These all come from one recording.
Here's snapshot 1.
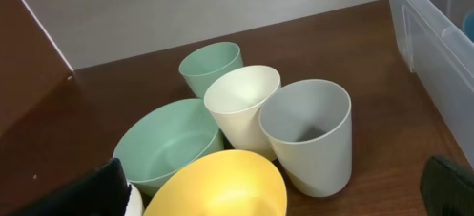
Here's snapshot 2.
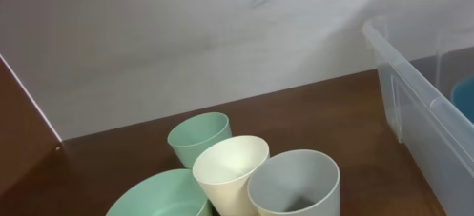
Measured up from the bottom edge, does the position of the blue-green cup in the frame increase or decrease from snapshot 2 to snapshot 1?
Increase
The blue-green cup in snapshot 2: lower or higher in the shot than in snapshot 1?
Lower
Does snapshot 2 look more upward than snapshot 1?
Yes
